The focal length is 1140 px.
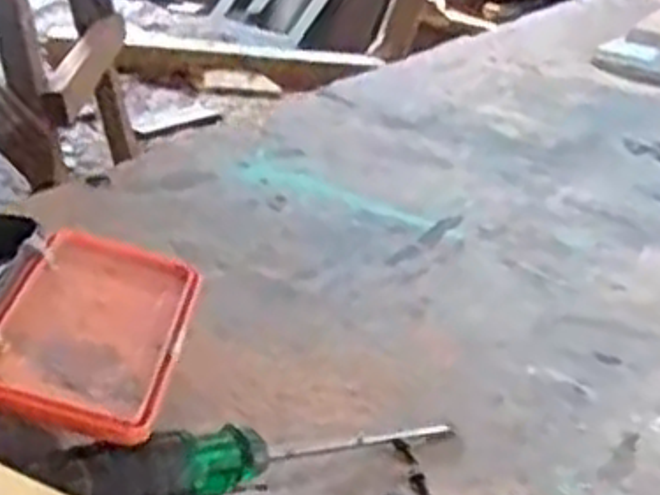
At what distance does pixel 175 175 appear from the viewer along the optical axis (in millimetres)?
791

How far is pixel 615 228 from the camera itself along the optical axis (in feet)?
2.68

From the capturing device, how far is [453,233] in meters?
0.77

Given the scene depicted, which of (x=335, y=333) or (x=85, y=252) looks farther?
(x=335, y=333)

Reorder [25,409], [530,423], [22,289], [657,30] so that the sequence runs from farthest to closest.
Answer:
[657,30] → [530,423] → [22,289] → [25,409]

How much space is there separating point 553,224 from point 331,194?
0.501ft

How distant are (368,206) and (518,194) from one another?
0.12 meters

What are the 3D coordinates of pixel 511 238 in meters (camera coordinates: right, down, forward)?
(0.118, -0.005, 0.778)

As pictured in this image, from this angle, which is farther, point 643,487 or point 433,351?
point 433,351

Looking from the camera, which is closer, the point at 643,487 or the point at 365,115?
the point at 643,487

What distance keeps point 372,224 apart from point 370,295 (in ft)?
0.37

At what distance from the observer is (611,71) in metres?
1.19

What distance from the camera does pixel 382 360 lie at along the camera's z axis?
0.60 m

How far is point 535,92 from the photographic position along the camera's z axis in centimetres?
111.4

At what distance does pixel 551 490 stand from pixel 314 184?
1.203 feet

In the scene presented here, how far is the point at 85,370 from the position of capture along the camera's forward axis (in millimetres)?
463

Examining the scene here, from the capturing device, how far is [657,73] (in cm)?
118.9

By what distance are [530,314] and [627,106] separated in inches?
18.44

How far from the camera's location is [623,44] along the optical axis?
3.950 ft

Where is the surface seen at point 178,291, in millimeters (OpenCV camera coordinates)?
(-71, 21, 529)

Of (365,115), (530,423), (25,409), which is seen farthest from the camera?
(365,115)

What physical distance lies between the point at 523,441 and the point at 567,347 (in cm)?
10.8

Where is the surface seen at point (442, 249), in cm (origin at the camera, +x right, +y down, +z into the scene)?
(7.1, 0.1, 74.6)
